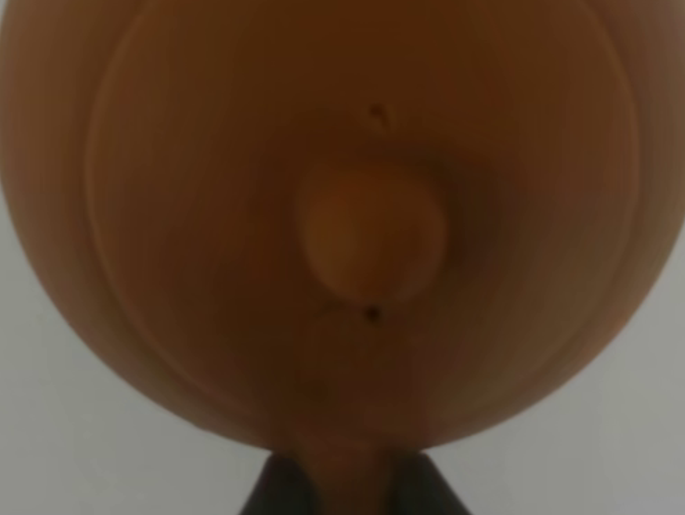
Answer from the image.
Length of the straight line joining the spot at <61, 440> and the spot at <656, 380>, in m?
0.247 m.

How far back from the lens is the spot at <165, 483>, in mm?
336 mm.

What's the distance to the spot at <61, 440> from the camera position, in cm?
32.2 cm.

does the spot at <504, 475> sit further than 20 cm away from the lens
Yes.

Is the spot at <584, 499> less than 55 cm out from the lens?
Yes.

